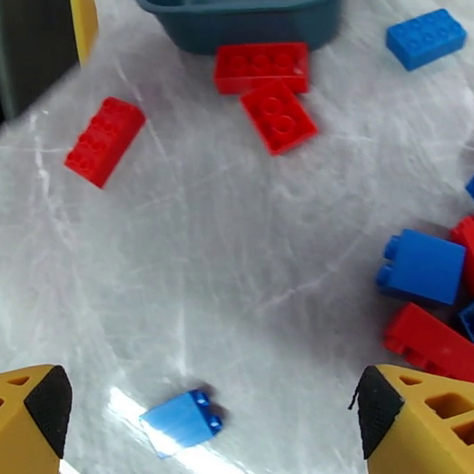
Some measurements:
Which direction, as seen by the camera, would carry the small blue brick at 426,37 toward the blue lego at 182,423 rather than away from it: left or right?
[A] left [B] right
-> [A]
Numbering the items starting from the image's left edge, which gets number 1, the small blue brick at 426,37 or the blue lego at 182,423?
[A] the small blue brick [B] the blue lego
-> [B]
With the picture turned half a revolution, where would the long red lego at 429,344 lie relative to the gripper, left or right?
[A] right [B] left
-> [B]
